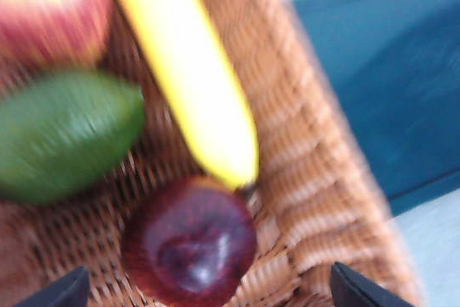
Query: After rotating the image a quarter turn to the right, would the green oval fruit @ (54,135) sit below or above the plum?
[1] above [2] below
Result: 1
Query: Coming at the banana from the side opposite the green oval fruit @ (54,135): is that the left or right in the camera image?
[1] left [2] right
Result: 2
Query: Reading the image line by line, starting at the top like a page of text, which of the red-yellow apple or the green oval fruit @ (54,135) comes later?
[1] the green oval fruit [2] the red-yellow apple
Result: 1
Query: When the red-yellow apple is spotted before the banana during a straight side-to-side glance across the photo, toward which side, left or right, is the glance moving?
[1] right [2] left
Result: 1
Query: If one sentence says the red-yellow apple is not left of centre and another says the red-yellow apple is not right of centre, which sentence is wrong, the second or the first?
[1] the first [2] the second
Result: 1
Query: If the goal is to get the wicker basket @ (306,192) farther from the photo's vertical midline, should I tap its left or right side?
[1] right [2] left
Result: 2
